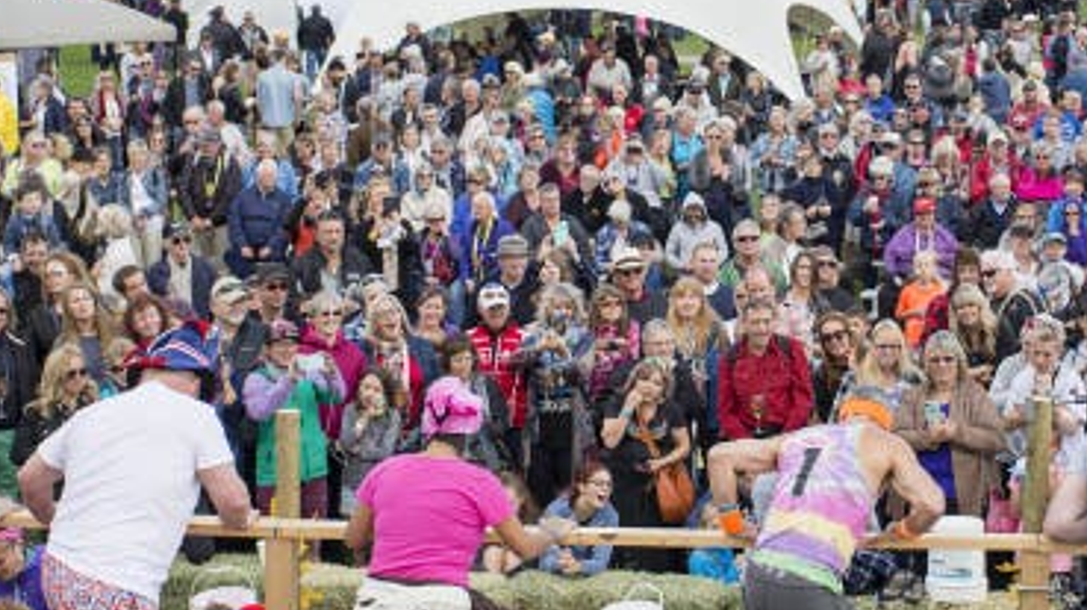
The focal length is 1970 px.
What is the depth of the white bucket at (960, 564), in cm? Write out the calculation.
Edge pixels: (957, 515), (957, 604)
Actual size ≈ 37.1 cm
Apparent size = 604 − 515 = 89 px
Depth = focal length × actual size ÷ apparent size = 1970 × 37.1 ÷ 89 = 821.2 cm
